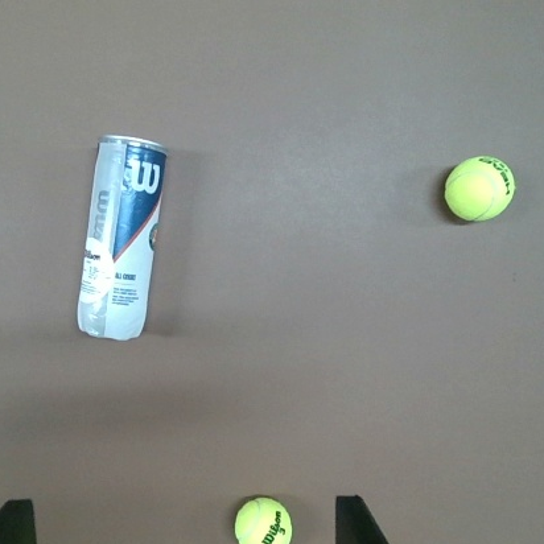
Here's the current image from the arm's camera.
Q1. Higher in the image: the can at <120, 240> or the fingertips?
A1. the can at <120, 240>

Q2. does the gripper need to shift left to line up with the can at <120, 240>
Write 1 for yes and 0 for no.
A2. 1

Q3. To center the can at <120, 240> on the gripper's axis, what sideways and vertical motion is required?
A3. 8.8 cm to the left; 9.7 cm up

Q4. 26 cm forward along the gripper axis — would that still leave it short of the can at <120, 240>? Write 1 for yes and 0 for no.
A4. 1

